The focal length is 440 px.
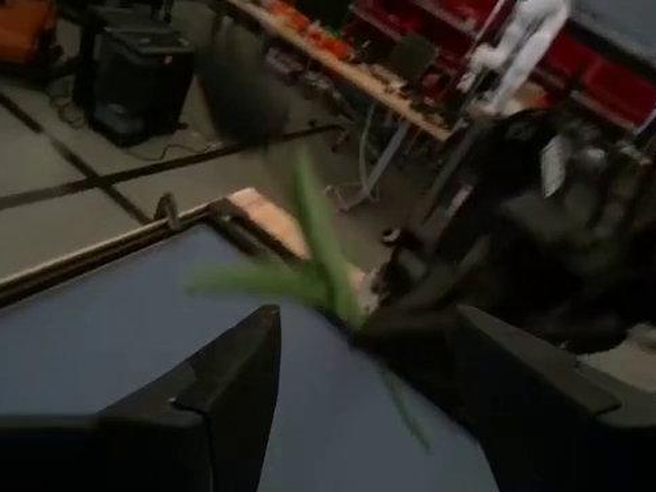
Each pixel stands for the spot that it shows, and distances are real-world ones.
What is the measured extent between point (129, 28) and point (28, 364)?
230.0 centimetres

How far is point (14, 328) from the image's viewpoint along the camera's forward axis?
19.39 inches

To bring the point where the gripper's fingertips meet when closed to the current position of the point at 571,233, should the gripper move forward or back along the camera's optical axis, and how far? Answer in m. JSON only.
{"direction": "forward", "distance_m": 0.137}

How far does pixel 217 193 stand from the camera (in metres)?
2.460

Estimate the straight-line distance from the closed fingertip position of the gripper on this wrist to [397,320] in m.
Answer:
0.168

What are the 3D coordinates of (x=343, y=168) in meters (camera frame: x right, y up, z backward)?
(0.121, 0.597, -3.439)

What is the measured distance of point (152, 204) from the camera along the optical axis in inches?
84.00

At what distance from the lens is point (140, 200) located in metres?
2.121

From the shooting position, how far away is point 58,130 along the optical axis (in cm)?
224.5

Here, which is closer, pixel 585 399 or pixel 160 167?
pixel 585 399

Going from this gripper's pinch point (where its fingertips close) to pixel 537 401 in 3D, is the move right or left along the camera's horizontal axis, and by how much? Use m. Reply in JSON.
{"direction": "right", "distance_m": 0.023}

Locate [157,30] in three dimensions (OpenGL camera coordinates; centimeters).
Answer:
(-93.8, 118.6, -243.2)

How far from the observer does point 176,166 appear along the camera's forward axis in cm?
249.6

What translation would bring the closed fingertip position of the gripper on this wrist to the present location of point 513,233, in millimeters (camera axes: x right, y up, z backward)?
(100, 28, -153)

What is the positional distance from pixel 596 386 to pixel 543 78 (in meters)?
3.994

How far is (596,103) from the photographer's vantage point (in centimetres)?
356.2

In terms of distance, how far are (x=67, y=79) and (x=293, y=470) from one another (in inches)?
113.15

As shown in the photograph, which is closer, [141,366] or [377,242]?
[141,366]

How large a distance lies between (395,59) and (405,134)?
0.800 m

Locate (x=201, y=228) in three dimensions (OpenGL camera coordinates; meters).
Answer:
(-0.222, 0.030, -0.778)

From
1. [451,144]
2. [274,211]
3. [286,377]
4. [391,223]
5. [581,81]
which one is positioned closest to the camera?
[286,377]

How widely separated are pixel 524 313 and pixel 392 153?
283.3 cm

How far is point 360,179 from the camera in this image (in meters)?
3.377

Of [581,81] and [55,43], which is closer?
[55,43]

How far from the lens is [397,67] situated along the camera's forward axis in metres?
3.288

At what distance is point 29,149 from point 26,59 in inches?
28.25

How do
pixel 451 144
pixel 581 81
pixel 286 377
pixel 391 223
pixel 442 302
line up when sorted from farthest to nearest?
pixel 581 81
pixel 391 223
pixel 451 144
pixel 286 377
pixel 442 302
